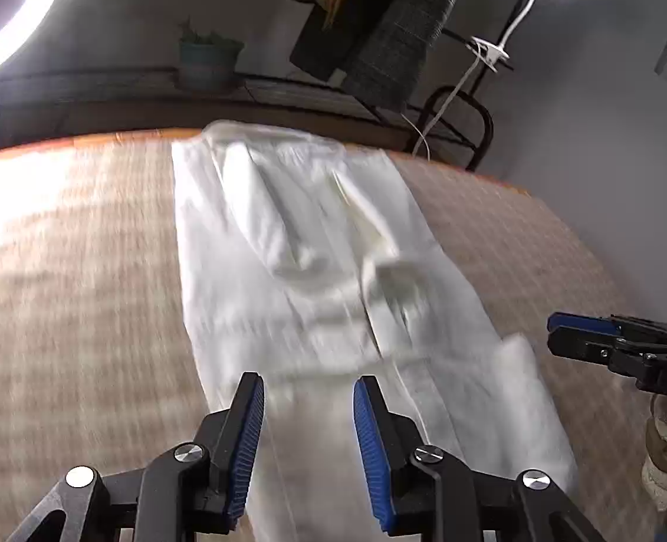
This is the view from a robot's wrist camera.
Input: Could you estimate how far the white garment at (339, 298) is from the camera? In cm, please. Just the number.
Output: 25.9
Input: What's the depth to the woven mat at (9, 304)? In cm, please. Just the number.
Output: 17.1
Input: Pixel (298, 192) or pixel (325, 120): which one is nearer the camera?
Output: pixel (298, 192)
Input: Please compare pixel (144, 406) and pixel (377, 50) and say which is nearer to the camera.
Output: pixel (144, 406)
Input: What's the range from the camera to pixel (463, 297)? In cm, please. Just the number.
Output: 31.1
Input: If I drew a straight line from the woven mat at (9, 304) to the white garment at (339, 298), how long would it be? In cm, please. Just the number.
Output: 24.0
